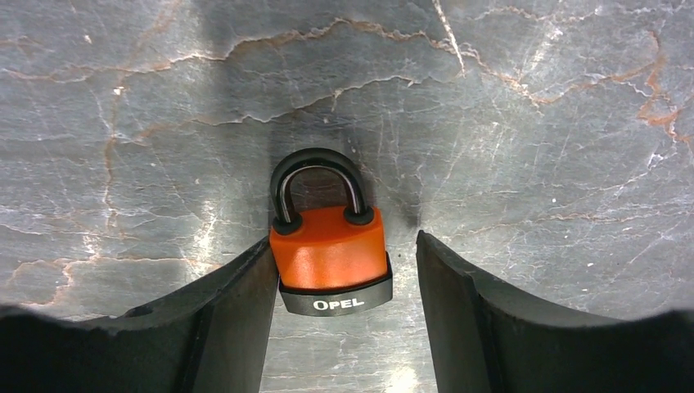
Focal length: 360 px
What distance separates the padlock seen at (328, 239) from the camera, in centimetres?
12.2 centimetres.
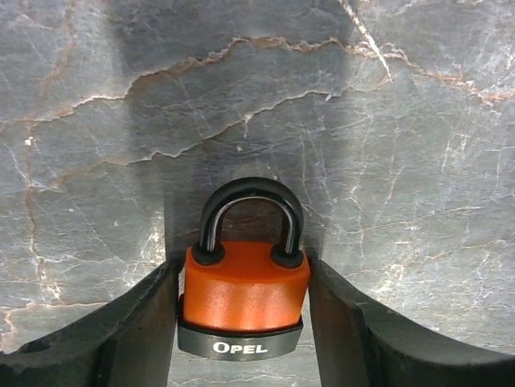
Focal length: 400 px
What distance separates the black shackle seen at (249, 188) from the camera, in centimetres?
11.7 centimetres.
